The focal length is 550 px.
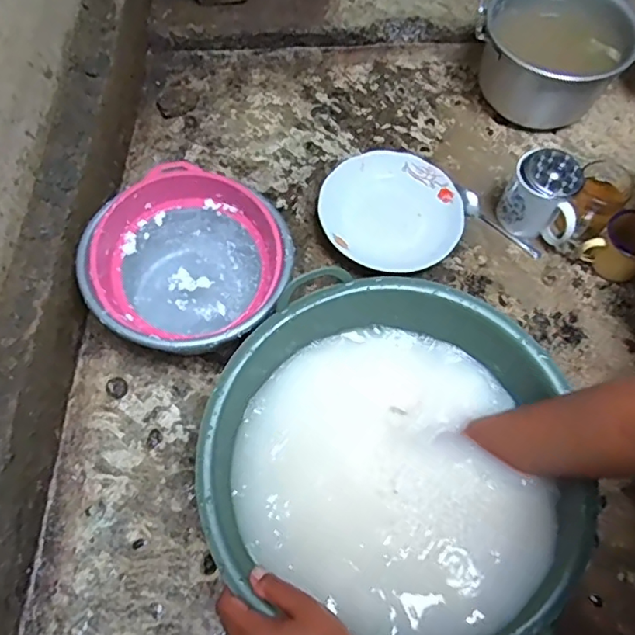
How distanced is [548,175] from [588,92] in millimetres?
179

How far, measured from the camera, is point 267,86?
884mm

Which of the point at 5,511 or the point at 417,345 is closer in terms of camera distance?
the point at 5,511

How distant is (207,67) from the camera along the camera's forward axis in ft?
2.955

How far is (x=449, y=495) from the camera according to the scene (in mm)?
524

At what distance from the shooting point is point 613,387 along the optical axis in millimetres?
420

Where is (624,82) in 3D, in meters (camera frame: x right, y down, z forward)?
(0.496, -0.379, 0.886)

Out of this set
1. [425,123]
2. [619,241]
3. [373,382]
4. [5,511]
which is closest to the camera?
[5,511]

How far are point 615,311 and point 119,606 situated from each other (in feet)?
2.264

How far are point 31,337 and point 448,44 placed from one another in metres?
0.789

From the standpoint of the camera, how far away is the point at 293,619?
0.436 m

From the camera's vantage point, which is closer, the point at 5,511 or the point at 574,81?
the point at 5,511

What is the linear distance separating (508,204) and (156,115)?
54.3cm

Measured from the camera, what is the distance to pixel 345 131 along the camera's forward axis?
852 millimetres

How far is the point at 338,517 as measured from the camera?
1.710ft

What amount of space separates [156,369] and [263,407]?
0.583 ft

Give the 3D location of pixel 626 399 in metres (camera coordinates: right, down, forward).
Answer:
(0.228, 0.060, 0.405)

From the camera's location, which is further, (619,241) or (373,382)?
(619,241)

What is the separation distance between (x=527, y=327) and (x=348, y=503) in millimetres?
348

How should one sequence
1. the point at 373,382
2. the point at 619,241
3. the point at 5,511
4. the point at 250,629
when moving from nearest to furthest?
the point at 250,629
the point at 5,511
the point at 373,382
the point at 619,241

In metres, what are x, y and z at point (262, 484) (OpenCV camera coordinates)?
(-0.053, 0.162, 0.534)

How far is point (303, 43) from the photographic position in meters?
0.912

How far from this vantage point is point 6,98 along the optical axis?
1.872 feet
